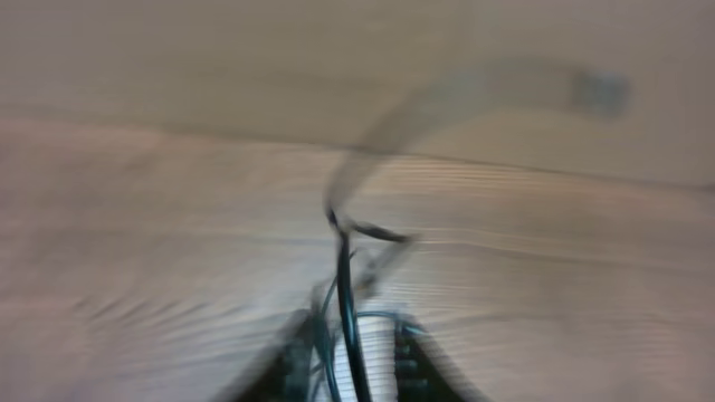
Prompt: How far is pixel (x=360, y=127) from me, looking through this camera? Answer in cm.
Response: 55.7 centimetres

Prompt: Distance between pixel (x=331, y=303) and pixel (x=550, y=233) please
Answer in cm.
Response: 38.3 centimetres

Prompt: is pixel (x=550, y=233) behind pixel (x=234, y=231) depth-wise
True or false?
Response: true

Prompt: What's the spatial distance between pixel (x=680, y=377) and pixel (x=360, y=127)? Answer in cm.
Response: 59.3 centimetres

